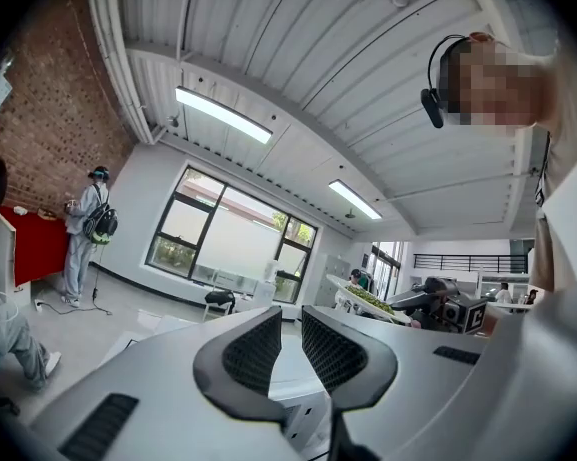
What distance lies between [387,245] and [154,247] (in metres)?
6.76

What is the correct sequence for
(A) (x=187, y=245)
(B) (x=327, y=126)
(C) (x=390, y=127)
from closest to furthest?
(C) (x=390, y=127) < (B) (x=327, y=126) < (A) (x=187, y=245)

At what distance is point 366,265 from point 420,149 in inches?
162.24

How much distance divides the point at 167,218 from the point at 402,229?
514.2 cm

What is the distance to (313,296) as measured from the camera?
10.881ft

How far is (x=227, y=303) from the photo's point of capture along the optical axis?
227.5 centimetres

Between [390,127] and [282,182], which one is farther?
[282,182]

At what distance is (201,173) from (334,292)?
4130 millimetres

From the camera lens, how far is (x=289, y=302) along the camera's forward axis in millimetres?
3773

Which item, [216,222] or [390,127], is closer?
[390,127]

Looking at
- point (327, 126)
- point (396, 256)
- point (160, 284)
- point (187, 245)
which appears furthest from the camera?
point (396, 256)

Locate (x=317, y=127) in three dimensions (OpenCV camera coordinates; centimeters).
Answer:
(31.7, -115.6, 149.9)

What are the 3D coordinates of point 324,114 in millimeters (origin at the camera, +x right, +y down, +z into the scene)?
(389, -1289, 1424)

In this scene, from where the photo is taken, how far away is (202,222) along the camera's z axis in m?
2.90

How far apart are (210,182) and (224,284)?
2.14m

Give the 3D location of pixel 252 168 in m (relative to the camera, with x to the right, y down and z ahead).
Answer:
(-0.735, -1.266, 2.941)

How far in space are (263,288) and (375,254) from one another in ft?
13.29

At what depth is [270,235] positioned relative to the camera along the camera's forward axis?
3.61m

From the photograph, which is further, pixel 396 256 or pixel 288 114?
pixel 396 256

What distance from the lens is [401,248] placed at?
511.3 cm

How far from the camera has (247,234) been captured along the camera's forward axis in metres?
3.35

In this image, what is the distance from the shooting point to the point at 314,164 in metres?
2.30

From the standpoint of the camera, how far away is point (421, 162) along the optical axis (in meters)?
1.44
